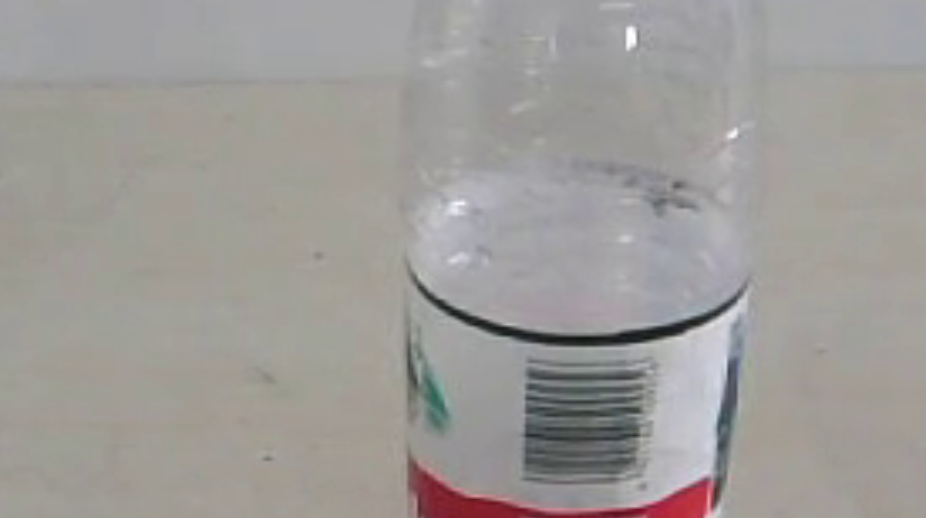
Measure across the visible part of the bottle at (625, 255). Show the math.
True size ≈ 6.4 cm
Endpoints: (407, 245), (750, 261)
Size in pixels = sqrt((750 - 407)^2 + (261 - 245)^2) = 343 px
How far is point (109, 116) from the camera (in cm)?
66.9
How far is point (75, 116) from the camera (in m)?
0.669
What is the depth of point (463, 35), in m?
0.282
